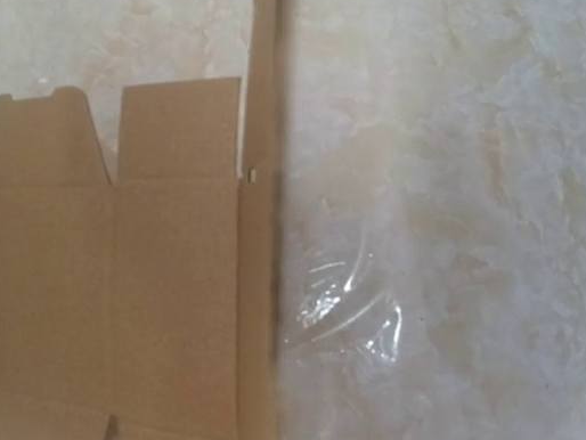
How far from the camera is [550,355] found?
324 millimetres

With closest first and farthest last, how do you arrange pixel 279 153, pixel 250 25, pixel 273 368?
pixel 273 368, pixel 279 153, pixel 250 25

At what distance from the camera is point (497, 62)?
39.2cm

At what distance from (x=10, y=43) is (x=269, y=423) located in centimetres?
30.8

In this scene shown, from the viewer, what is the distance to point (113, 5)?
39.0 centimetres

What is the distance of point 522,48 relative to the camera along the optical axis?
398mm

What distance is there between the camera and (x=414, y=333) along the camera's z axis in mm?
324

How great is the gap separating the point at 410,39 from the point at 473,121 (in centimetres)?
7.3

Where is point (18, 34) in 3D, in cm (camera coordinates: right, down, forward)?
(-19.3, -13.3, 37.8)

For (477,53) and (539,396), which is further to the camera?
(477,53)

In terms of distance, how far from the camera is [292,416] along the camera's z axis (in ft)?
0.999

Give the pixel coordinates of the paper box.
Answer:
[96, 309]

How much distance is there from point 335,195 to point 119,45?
180 mm

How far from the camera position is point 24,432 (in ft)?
0.861

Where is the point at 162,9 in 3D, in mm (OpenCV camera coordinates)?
(-91, -148, 390)

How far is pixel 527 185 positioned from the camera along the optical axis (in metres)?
0.360

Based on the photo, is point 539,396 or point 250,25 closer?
point 539,396

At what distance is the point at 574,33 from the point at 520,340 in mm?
238
